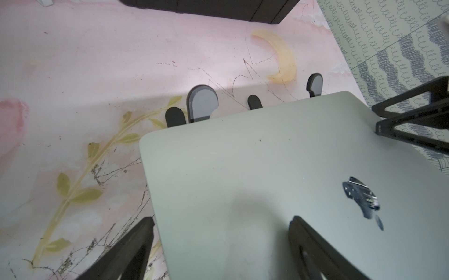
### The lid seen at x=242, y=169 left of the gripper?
No.

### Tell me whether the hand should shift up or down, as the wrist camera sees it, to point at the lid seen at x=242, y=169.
Up.

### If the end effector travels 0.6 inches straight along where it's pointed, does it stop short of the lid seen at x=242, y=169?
Yes.

